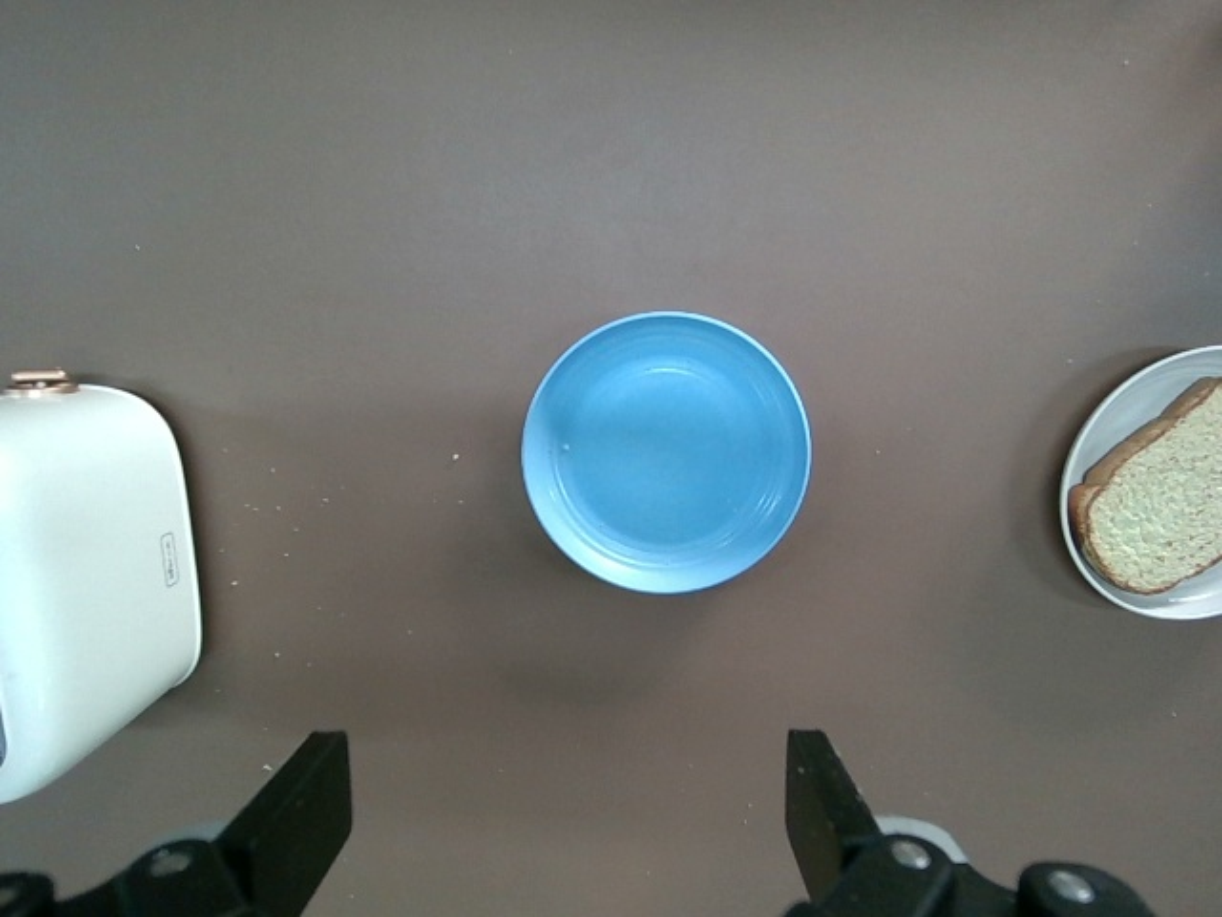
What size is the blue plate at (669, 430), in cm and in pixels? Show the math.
Real size: about 19.8 cm
Opposite edges: (539, 388), (793, 516)
Apparent size = sqrt((793 - 539)^2 + (516 - 388)^2) = 284 px
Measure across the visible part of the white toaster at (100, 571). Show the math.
Real size: about 23.2 cm
Opposite edges: (100, 386), (100, 744)
Apparent size = 744 - 386 = 358 px
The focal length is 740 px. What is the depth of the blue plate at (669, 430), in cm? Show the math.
Depth = focal length * real size / apparent size = 740 * 19.8 / 284 = 51.6 cm
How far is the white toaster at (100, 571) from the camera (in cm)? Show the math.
Depth = focal length * real size / apparent size = 740 * 23.2 / 358 = 48.0 cm
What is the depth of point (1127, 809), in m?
0.60
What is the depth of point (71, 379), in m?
0.53
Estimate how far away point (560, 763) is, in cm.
59.2
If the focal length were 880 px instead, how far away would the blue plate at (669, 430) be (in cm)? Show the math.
Depth = focal length * real size / apparent size = 880 * 19.8 / 284 = 61.4 cm
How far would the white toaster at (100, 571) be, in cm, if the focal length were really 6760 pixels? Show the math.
Depth = focal length * real size / apparent size = 6760 * 23.2 / 358 = 438.1 cm
